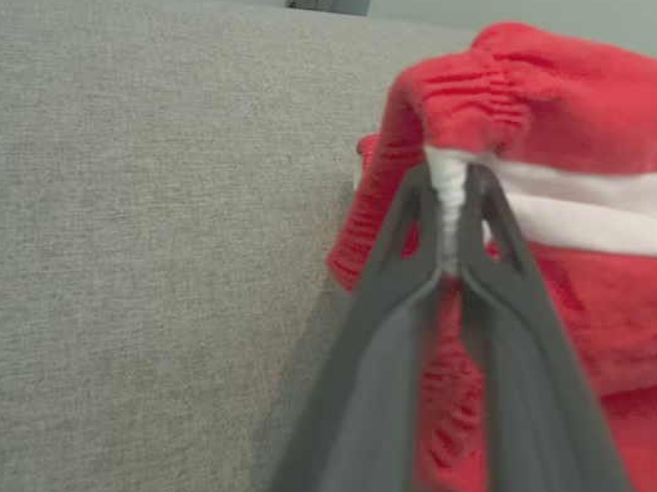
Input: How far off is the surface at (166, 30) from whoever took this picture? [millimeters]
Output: 310
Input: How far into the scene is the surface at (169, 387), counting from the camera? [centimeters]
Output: 19.1
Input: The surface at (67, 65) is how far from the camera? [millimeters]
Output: 270
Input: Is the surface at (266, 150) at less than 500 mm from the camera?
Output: Yes
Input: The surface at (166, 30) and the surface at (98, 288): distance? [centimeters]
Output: 16.2
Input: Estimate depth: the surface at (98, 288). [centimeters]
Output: 20.5
